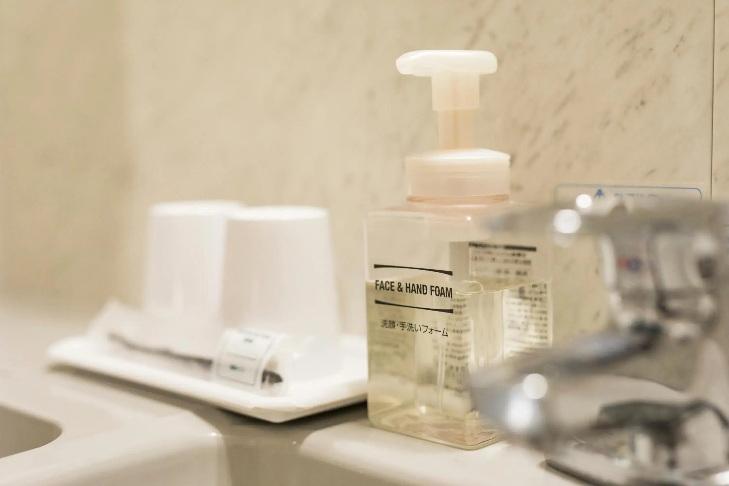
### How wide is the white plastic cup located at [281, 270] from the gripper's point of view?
64 mm

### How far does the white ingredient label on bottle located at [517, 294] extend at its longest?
50 mm

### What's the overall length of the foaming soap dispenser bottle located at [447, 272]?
166 mm

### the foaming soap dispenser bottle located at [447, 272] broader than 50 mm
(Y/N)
Y

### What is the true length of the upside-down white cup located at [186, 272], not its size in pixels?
83 mm

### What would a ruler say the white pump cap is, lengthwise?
62 mm

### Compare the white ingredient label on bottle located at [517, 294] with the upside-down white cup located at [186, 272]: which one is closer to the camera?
The white ingredient label on bottle

